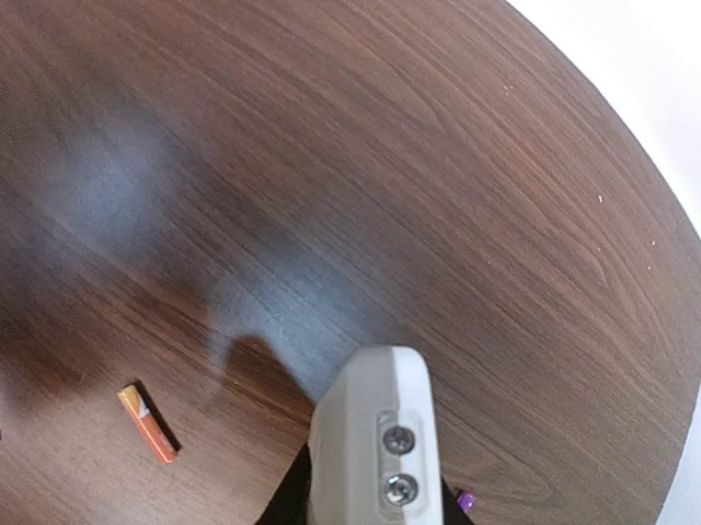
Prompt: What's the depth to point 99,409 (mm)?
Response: 152 mm

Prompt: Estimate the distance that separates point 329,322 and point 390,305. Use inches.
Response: 1.5 in

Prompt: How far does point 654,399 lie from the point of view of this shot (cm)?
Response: 28.9 cm

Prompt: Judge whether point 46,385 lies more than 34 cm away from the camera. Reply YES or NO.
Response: NO

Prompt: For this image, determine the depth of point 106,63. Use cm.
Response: 18.4 cm

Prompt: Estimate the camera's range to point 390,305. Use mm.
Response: 213 mm

